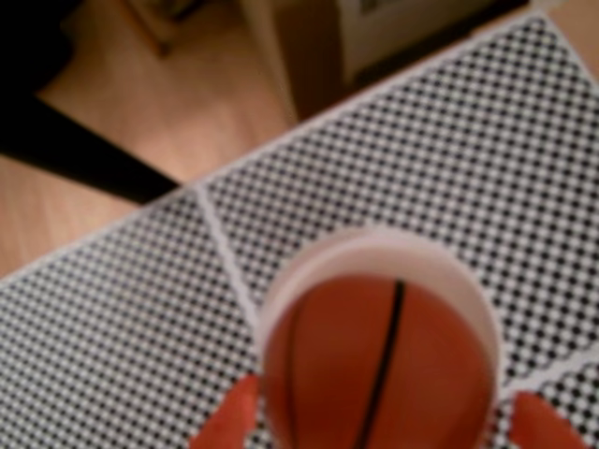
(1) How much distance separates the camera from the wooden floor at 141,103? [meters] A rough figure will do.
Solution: 0.72 meters.
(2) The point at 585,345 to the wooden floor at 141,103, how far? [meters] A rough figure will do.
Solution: 0.82 meters.
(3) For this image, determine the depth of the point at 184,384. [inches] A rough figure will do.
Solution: 9 inches.
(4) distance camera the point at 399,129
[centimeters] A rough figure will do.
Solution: 24 centimeters.
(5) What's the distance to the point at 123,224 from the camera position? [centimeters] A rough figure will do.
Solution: 26 centimeters.
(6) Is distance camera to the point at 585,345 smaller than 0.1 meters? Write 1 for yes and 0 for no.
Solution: 0
